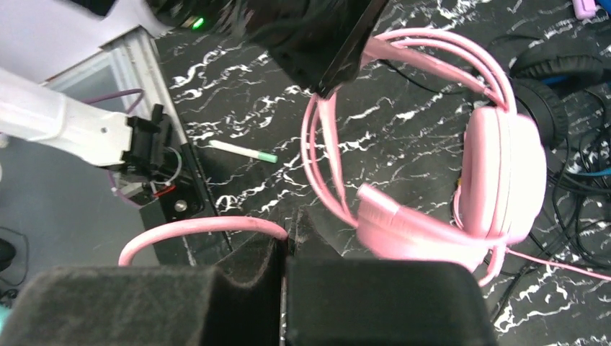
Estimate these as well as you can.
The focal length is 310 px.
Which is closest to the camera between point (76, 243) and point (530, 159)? point (530, 159)
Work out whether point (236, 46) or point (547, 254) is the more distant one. Point (236, 46) is more distant.
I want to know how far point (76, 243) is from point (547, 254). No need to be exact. The distance is about 75 centimeters.
